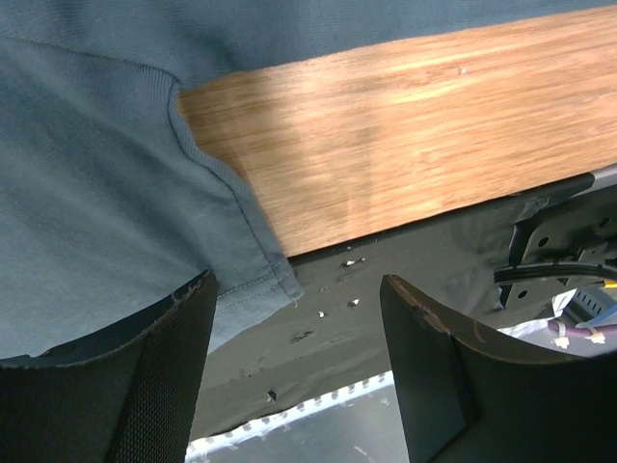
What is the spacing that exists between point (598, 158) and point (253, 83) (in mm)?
172

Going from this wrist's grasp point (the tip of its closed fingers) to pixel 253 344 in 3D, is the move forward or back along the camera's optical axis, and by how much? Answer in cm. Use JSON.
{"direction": "forward", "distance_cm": 3.1}

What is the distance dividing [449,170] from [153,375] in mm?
131

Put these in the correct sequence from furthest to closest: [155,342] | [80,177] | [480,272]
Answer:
[480,272], [80,177], [155,342]

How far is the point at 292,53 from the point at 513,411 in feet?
0.333

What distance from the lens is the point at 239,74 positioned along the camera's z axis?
0.356 feet

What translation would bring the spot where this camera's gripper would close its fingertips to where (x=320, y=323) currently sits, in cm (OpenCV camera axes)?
(0.9, 2.6, 3.8)

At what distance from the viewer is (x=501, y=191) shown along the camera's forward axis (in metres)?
0.175

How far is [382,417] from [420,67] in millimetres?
245

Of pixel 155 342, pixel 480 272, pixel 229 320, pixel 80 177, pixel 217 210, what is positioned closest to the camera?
pixel 155 342

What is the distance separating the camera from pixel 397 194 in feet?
0.507

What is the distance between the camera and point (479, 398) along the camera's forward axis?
6.8cm

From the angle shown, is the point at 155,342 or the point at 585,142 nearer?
the point at 155,342

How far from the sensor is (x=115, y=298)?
138mm

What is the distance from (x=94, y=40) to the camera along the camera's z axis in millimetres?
92

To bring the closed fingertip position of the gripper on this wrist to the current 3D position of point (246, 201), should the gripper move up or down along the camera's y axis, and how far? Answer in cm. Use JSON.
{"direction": "up", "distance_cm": 2.9}

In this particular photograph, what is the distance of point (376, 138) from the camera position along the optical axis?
0.136 meters

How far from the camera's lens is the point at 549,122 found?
15.7cm

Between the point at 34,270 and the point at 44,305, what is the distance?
0.051 feet

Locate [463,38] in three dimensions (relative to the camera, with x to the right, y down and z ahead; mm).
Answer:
(50, -64, 123)

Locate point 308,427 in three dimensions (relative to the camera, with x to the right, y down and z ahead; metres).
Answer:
(0.000, 0.128, 0.249)

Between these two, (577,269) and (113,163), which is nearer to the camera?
(113,163)

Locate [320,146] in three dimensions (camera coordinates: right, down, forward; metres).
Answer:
(0.004, -0.030, 0.130)

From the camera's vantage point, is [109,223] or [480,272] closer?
[109,223]

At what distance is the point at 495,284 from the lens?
8.40 inches

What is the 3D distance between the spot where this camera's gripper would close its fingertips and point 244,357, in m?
0.061

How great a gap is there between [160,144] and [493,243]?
16.4cm
